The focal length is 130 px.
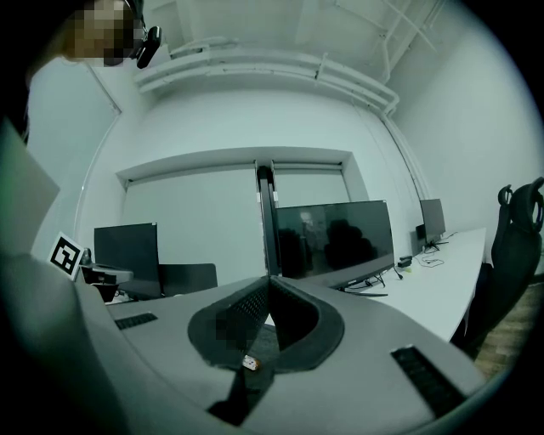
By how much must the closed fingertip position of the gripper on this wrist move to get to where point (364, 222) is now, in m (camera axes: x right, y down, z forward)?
(0.435, -0.024, 0.416)

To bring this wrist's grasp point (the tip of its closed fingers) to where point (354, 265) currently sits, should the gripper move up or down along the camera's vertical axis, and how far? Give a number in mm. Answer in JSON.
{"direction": "down", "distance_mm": 163}

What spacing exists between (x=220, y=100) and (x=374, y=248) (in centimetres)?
172.6

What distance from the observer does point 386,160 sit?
41.41 inches

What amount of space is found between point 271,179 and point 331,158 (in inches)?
23.01

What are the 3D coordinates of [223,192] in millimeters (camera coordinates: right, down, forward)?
(-353, -173, 903)

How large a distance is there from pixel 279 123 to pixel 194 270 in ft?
4.01

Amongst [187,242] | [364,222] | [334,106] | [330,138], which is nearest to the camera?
[364,222]

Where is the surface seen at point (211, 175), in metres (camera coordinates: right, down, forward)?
(-0.474, -0.316, 0.923)

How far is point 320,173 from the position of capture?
109.9 cm

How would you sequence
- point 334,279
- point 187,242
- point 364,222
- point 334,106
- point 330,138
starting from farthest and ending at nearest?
point 334,106 > point 330,138 > point 187,242 > point 364,222 > point 334,279

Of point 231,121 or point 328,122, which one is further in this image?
point 328,122

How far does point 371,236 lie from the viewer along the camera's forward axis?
20.24 inches

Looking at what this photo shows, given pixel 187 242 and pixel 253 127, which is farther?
pixel 253 127

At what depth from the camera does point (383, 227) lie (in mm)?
529

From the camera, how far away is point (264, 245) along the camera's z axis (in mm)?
865

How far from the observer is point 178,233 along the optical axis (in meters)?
0.79

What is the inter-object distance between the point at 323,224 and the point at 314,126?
1.01 m

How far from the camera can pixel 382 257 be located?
502 millimetres

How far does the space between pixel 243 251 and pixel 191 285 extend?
374 mm

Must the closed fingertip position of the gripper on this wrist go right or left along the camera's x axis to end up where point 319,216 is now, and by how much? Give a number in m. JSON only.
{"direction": "right", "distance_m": 0.200}

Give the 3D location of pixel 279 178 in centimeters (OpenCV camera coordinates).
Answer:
(5.9, -30.5, 103.2)

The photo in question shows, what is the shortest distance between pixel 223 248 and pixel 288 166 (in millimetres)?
821

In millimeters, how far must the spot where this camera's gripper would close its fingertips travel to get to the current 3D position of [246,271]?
775

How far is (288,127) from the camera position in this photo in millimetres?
954

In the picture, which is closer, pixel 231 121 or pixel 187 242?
pixel 187 242

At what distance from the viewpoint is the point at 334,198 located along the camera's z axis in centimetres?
105.1
